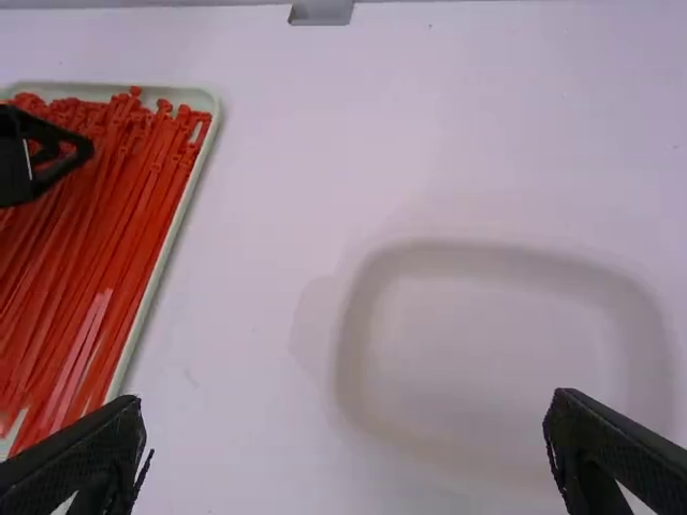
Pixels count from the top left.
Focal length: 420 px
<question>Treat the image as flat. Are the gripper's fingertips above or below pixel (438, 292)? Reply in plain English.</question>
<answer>In the image, the gripper's fingertips are below pixel (438, 292).</answer>
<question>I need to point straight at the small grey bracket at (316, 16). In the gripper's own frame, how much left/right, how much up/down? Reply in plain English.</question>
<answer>It's 3.2 cm left and 11.2 cm up in the gripper's frame.</answer>
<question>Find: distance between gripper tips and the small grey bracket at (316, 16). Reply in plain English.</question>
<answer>Distance is 43.4 cm.</answer>
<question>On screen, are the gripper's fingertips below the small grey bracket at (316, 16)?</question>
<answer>Yes.</answer>
